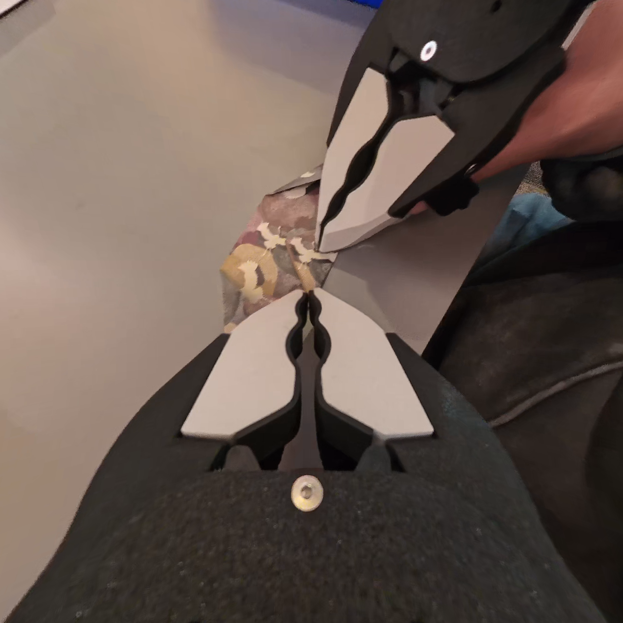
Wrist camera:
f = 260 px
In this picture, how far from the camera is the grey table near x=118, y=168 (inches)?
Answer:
8.5 in or so.
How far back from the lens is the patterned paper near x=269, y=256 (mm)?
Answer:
It's about 185 mm away.
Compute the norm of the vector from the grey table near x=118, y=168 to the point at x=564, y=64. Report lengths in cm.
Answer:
Looks like 27.9 cm.
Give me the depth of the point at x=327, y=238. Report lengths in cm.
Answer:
Roughly 16.3 cm.
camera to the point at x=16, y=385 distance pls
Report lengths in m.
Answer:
Roughly 0.168 m.
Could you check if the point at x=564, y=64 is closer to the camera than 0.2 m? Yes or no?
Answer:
Yes.
